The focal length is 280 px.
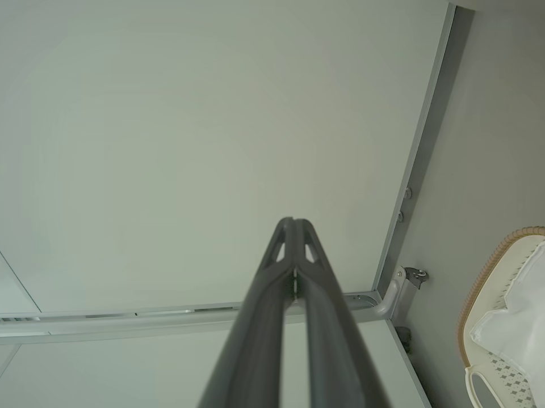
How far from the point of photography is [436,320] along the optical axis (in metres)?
0.757

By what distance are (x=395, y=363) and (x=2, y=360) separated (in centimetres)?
110.5

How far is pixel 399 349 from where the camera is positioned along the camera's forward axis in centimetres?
80.6

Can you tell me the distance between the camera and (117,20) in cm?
55.2

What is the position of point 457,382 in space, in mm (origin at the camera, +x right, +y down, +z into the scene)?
(469, 456, 673)

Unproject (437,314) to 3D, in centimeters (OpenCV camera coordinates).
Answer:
(46.3, 31.0, 75.6)

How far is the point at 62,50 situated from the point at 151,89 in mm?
181

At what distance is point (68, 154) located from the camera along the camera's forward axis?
676 mm

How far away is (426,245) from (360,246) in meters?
0.192

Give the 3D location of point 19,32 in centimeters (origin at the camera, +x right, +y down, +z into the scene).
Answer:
(-50.3, -34.3, 54.4)

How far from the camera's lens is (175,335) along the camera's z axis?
85.3 centimetres

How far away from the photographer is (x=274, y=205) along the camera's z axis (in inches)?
31.33

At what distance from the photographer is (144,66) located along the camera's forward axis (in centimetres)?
59.8

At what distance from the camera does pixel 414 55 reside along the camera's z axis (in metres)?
0.602

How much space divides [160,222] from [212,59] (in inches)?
17.85

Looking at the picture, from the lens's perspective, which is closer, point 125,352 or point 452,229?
point 452,229

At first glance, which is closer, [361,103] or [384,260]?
[361,103]

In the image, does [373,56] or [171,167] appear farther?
[171,167]

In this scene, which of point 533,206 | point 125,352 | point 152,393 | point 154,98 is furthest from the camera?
point 125,352

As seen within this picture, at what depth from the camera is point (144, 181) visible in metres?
0.728

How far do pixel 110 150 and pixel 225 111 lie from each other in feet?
0.965

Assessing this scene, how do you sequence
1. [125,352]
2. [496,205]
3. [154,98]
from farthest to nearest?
[125,352], [154,98], [496,205]

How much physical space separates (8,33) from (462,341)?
1037 mm
